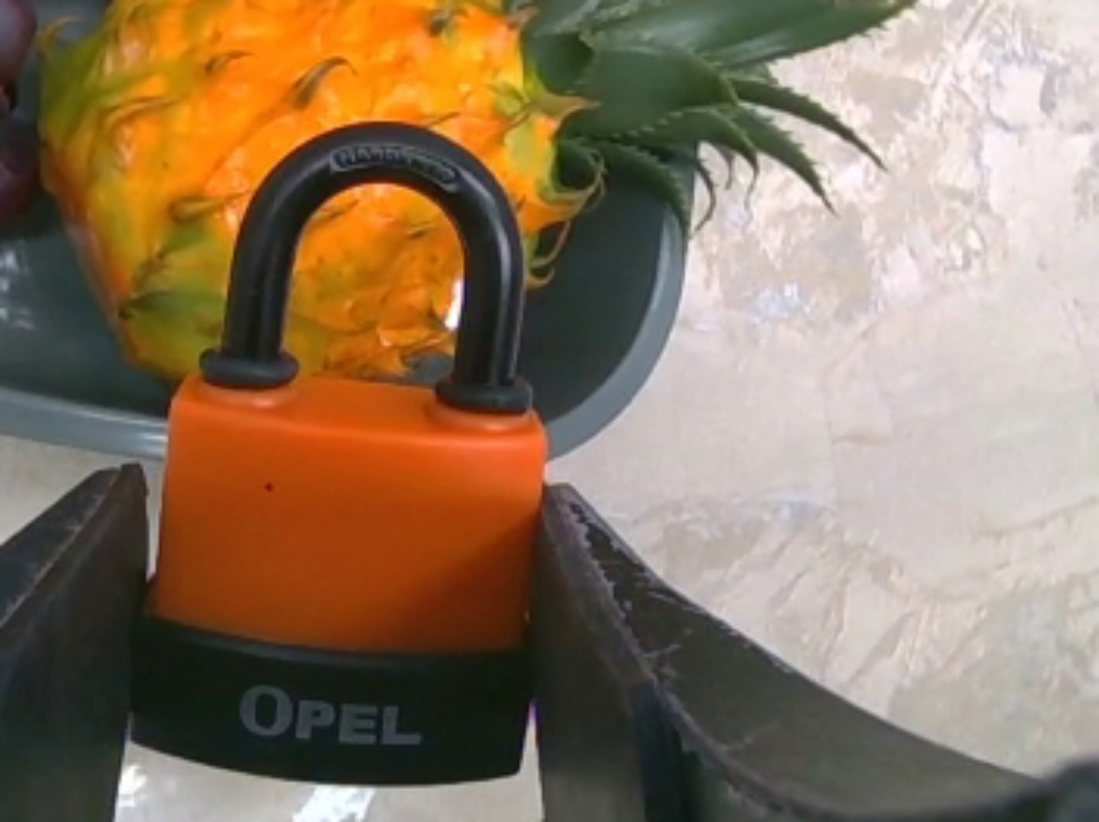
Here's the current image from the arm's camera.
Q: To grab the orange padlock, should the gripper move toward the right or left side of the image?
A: left
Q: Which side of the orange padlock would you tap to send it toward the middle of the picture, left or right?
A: left
